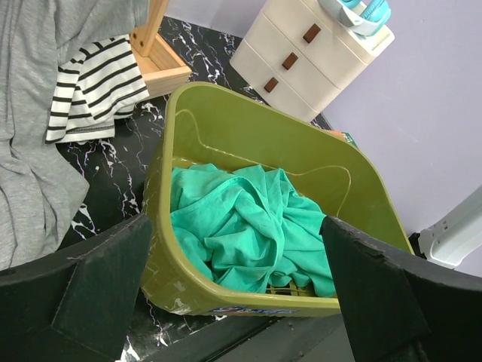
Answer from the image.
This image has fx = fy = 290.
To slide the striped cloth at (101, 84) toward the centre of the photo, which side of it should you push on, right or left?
left
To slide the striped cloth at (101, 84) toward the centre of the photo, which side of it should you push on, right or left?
left
